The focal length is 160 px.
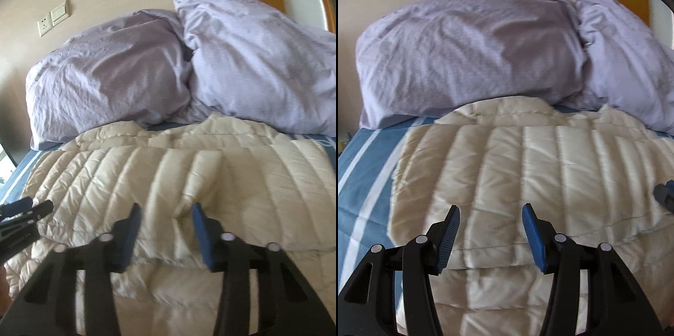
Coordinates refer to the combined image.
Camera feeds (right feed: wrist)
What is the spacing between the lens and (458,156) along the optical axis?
17.6cm

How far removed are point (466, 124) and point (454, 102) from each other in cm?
8.9

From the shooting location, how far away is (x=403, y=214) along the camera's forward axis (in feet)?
0.437

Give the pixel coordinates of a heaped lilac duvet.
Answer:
(479, 56)

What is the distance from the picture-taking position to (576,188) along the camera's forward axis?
147 millimetres

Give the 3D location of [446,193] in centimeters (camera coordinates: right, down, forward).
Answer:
(-6.0, 2.6, 15.2)

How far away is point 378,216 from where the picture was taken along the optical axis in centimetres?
16.6

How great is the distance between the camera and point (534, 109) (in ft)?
0.831

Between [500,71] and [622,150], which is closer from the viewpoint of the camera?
[622,150]

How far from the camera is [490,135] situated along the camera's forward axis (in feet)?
0.659

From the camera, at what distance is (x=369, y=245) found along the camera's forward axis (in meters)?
0.135

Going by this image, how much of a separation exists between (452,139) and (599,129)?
252mm

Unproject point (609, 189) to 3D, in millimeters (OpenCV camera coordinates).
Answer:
(110, 23, 141)

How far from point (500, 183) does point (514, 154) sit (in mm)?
40

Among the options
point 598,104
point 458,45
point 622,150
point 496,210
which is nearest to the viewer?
point 496,210

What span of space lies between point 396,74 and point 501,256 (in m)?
0.363

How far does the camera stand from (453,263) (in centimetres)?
11.9

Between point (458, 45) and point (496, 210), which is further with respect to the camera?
point (458, 45)
